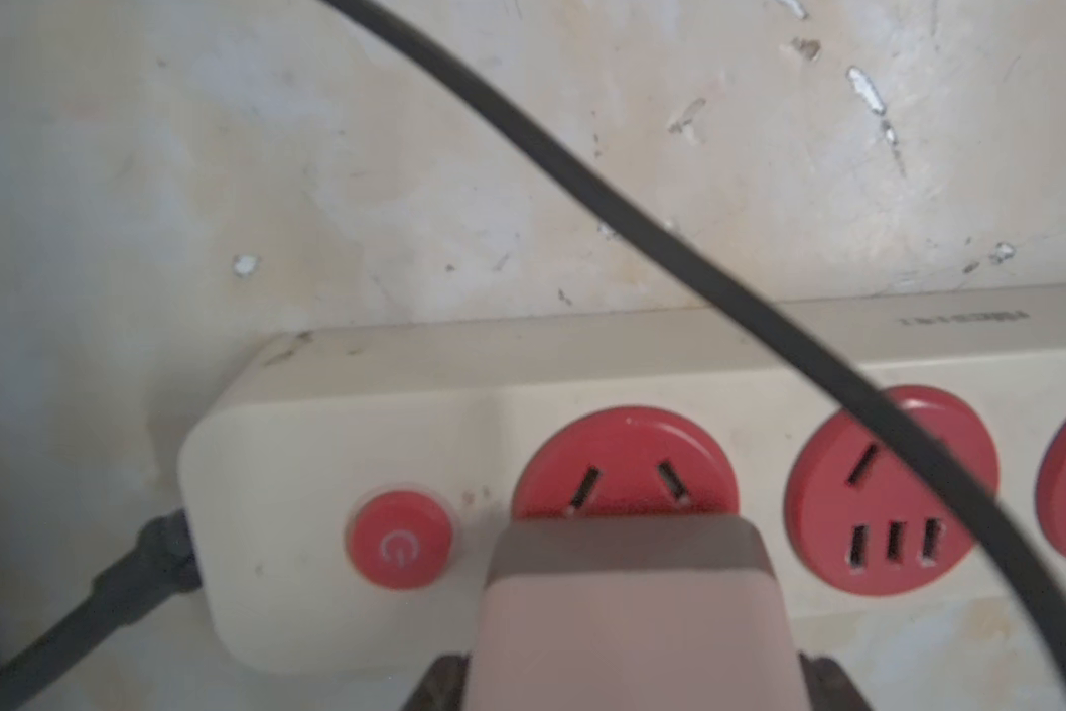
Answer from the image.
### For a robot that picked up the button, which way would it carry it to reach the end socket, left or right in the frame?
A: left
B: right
B: right

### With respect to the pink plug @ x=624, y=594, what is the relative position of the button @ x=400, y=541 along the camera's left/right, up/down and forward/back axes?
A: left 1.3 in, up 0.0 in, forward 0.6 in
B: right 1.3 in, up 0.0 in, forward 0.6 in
A: left 1.3 in, up 0.0 in, forward 0.6 in

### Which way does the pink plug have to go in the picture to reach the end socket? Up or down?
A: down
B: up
B: up

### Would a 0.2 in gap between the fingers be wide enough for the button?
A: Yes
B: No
B: No

